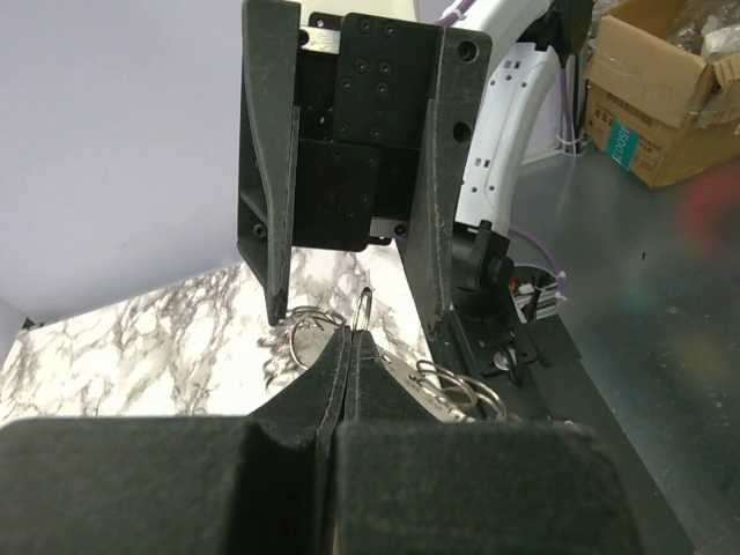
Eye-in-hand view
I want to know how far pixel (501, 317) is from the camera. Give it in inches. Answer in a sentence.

Pixel (501, 317) is at a depth of 22.2 in.

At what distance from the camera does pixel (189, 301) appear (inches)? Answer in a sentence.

Pixel (189, 301) has a depth from the camera of 29.8 in.

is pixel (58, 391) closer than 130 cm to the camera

yep

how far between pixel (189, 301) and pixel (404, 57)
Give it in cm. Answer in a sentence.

distance from pixel (189, 301) to pixel (404, 57) is roughly 66.9 cm

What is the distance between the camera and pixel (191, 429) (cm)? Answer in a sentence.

The camera is separated from pixel (191, 429) by 3.3 cm.

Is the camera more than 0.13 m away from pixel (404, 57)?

yep

